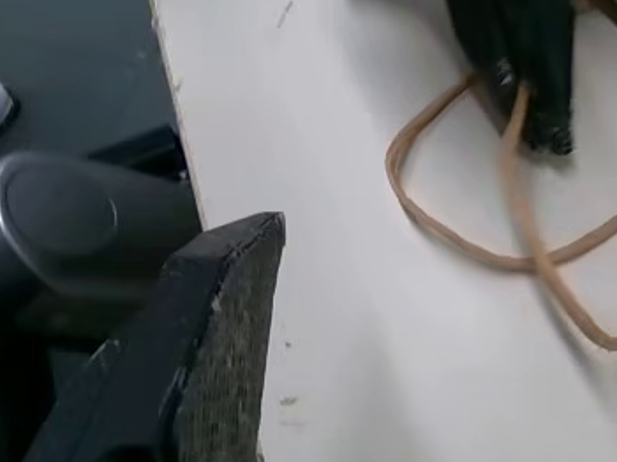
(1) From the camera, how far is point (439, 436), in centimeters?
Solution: 16.2 cm
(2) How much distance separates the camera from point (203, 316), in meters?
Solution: 0.073 m
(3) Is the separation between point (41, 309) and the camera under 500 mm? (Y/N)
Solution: Y
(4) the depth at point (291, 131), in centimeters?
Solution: 21.2 cm
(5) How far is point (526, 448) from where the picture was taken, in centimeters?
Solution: 15.7 cm
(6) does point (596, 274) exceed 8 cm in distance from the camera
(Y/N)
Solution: Y
